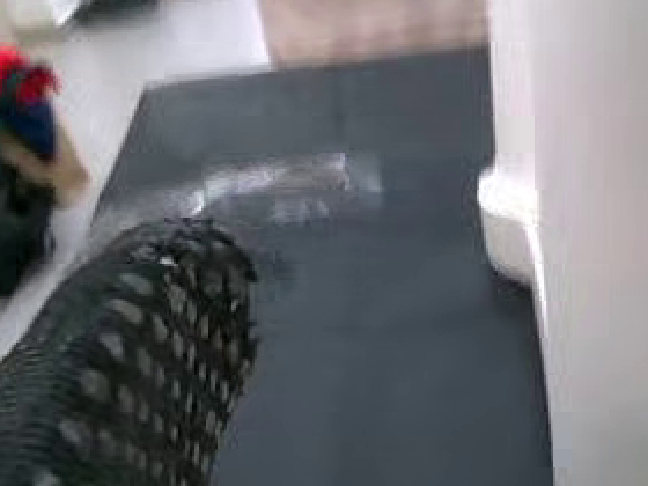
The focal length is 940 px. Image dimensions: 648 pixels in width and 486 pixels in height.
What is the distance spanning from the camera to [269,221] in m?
0.484

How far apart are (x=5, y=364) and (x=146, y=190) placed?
0.469 metres

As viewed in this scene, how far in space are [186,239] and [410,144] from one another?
464mm

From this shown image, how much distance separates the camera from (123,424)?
70 millimetres

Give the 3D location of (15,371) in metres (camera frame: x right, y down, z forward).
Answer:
(-0.022, 0.009, 0.072)

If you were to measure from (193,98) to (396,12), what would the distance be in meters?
0.472

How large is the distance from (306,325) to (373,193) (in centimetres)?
12.0

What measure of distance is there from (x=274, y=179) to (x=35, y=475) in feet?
1.524

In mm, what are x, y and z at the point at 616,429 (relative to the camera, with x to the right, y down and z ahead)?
(19, 12, 61)

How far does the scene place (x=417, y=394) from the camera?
13.50 inches

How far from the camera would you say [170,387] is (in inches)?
3.03

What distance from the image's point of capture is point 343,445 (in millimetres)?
326

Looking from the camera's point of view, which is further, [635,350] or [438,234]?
[438,234]

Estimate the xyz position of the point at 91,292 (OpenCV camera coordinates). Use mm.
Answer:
(-18, 4, 79)

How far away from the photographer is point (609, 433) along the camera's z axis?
2.41 inches

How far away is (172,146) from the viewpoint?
1.931ft

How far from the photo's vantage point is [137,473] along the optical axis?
0.229ft

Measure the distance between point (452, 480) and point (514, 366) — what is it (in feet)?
0.205

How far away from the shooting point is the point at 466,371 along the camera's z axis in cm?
35.1
